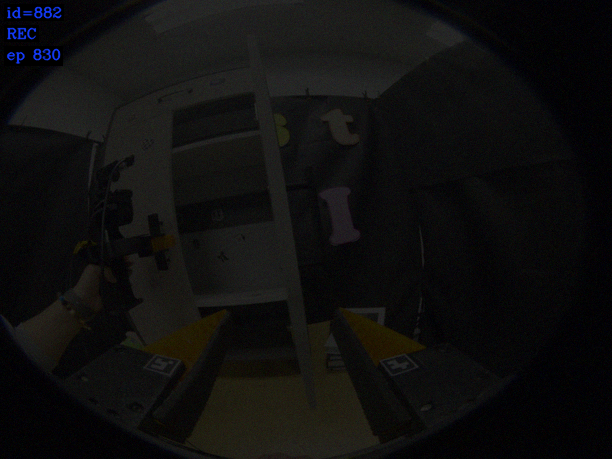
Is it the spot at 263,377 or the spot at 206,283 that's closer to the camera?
the spot at 263,377

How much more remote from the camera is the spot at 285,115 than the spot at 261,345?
27 centimeters

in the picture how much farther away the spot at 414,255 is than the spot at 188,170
45 centimeters

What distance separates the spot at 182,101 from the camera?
36 centimeters

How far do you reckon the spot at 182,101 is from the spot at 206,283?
73 centimeters

